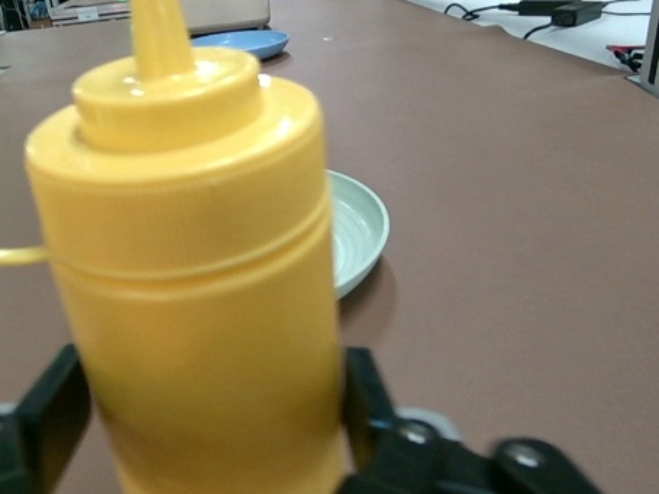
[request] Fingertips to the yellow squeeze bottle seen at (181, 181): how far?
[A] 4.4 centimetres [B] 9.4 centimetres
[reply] [B] 9.4 centimetres
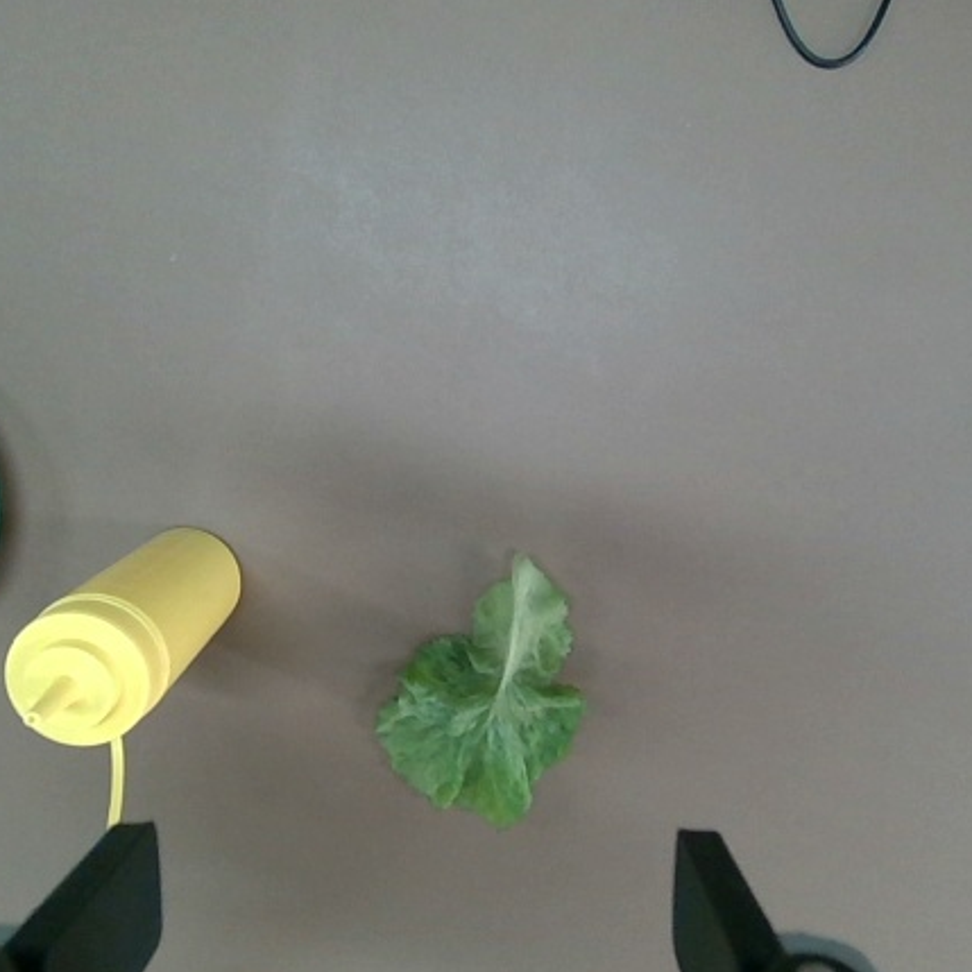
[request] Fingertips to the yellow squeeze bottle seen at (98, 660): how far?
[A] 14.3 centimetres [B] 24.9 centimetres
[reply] [B] 24.9 centimetres
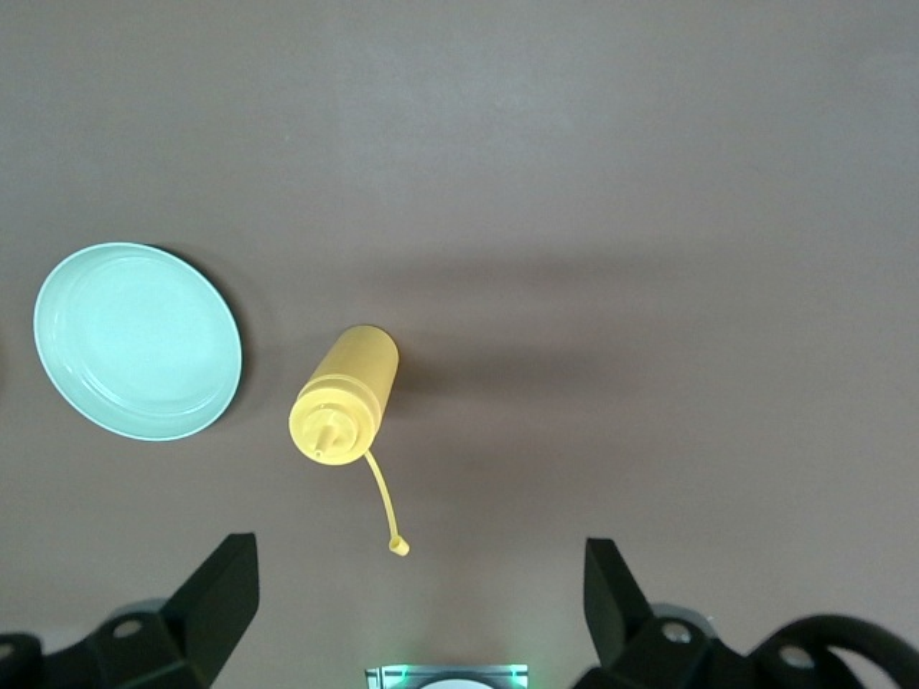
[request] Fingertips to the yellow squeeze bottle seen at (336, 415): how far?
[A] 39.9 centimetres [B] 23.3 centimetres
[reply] [B] 23.3 centimetres
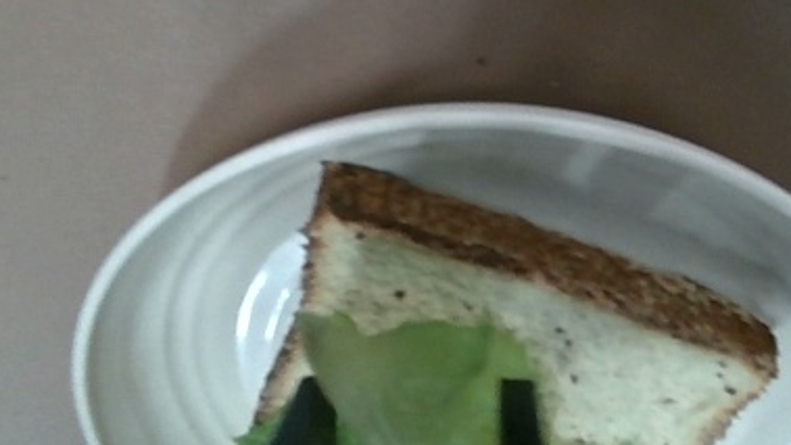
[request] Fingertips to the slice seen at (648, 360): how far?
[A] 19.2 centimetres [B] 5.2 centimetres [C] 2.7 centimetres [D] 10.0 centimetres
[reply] [B] 5.2 centimetres
